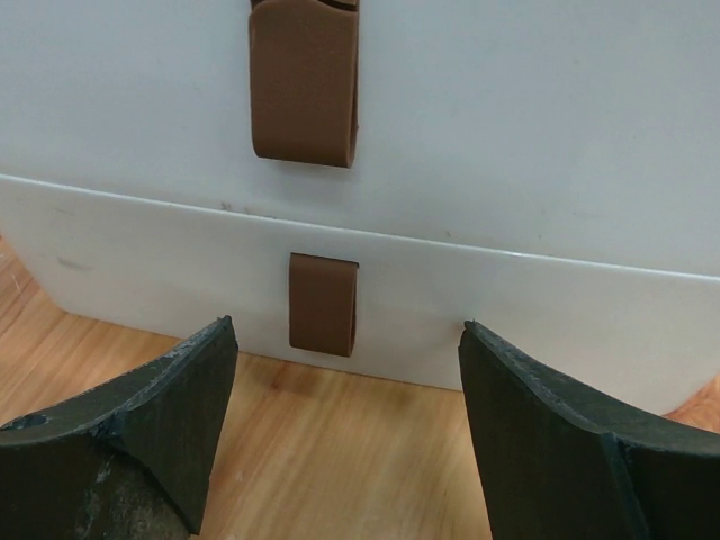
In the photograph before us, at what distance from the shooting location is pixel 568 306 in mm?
137

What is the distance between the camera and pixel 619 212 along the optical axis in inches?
4.34

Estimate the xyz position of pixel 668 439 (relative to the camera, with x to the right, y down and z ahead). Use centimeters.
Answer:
(4.2, 2.3, 6.7)

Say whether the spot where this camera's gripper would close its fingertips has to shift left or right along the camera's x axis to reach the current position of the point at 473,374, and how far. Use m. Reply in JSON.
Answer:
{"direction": "right", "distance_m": 0.034}

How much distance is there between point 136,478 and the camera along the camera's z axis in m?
0.078

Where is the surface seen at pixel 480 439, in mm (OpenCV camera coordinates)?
(31, 44, 126)

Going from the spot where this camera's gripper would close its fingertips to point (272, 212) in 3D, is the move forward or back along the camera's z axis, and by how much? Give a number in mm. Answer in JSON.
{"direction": "back", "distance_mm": 19}

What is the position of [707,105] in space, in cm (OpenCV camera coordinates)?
(6.4, -3.0, 8.9)

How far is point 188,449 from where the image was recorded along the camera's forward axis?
0.337 feet

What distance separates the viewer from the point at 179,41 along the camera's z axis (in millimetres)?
98

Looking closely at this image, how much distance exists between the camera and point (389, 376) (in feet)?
0.594

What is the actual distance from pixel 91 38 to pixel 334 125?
0.186 feet

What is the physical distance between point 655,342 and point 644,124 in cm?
7.6

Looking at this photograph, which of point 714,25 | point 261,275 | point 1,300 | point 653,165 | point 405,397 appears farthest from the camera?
point 1,300

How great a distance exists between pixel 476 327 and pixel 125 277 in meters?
0.120

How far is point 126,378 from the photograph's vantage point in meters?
0.096

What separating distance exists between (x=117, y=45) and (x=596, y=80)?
0.096 m

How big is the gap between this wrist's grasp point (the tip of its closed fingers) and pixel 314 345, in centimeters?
1.5

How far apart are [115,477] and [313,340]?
88 mm

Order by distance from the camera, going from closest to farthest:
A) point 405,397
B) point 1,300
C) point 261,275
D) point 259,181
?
point 259,181 → point 261,275 → point 405,397 → point 1,300

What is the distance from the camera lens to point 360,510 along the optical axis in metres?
0.154

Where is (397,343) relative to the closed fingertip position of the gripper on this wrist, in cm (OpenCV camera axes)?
(1.6, 0.6, 1.6)

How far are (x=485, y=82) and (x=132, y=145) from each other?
8.7cm

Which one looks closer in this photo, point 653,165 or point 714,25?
point 714,25

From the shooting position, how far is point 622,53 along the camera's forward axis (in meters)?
0.085

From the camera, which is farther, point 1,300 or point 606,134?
point 1,300

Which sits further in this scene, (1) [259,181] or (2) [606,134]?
(1) [259,181]
